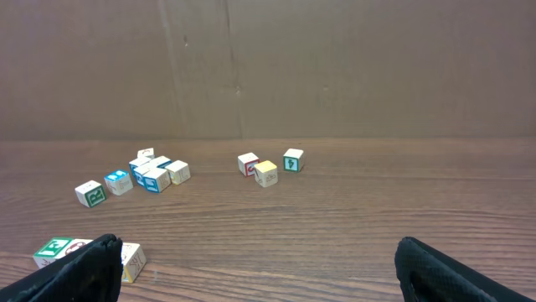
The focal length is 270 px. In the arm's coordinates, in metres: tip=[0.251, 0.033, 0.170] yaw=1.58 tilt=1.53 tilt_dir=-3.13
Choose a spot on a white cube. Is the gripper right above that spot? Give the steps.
White cube: at (118, 179)
Where the gripper would land: below the image
Offset right in the image ≈ -0.264 m
Offset up in the image ≈ 0.319 m
Image right, in the arm's axes = (cos(yaw), sin(yaw)) = (cos(1.58), sin(1.58)) = (-0.009, 1.000)
Image up, in the arm's axes = (-sin(yaw), cos(yaw)) = (-1.000, -0.009)
Move = offset right * image right + offset up * image up = -0.264 * (-0.009, 1.000) + 0.319 * (-1.000, -0.009) = (-0.317, -0.267) m
New position = tip + move = (0.251, 0.033) + (-0.317, -0.267) = (-0.066, -0.234) m
Length of the move = sqrt((-0.317)^2 + (-0.267)^2) = 0.414 m
Lined up (within 0.02 m)? 0.414 >= 0.02, so no
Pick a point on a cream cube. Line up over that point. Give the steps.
Cream cube: at (177, 168)
Where the gripper would land: below the image
Offset right in the image ≈ -0.169 m
Offset up in the image ≈ 0.348 m
Image right, in the arm's axes = (cos(yaw), sin(yaw)) = (cos(1.58), sin(1.58)) = (-0.009, 1.000)
Image up, in the arm's axes = (-sin(yaw), cos(yaw)) = (-1.000, -0.009)
Move = offset right * image right + offset up * image up = -0.169 * (-0.009, 1.000) + 0.348 * (-1.000, -0.009) = (-0.346, -0.172) m
New position = tip + move = (0.251, 0.033) + (-0.346, -0.172) = (-0.095, -0.139) m
Length of the move = sqrt((-0.346)^2 + (-0.172)^2) = 0.386 m
Lined up to begin with (within 0.02 m)? 0.386 >= 0.02, so no
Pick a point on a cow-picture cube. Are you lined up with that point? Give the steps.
Cow-picture cube: at (90, 191)
Where the gripper would land: below the image
Offset right in the image ≈ -0.297 m
Offset up in the image ≈ 0.289 m
Image right, in the arm's axes = (cos(yaw), sin(yaw)) = (cos(1.58), sin(1.58)) = (-0.009, 1.000)
Image up, in the arm's axes = (-sin(yaw), cos(yaw)) = (-1.000, -0.009)
Move = offset right * image right + offset up * image up = -0.297 * (-0.009, 1.000) + 0.289 * (-1.000, -0.009) = (-0.286, -0.300) m
New position = tip + move = (0.251, 0.033) + (-0.286, -0.300) = (-0.035, -0.267) m
Length of the move = sqrt((-0.286)^2 + (-0.300)^2) = 0.414 m
Lined up (within 0.02 m)? 0.414 >= 0.02, so no
